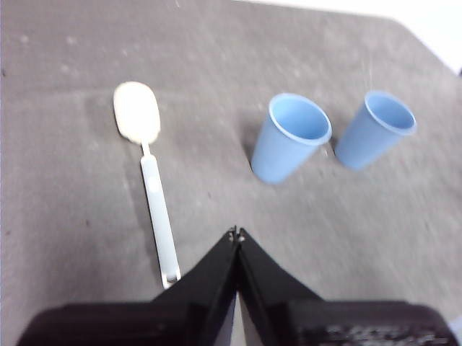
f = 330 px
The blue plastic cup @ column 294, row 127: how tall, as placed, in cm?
11 cm
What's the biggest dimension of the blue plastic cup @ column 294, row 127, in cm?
12 cm
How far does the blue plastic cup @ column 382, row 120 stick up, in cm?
12 cm
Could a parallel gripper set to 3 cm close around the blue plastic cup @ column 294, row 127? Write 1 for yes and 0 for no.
0
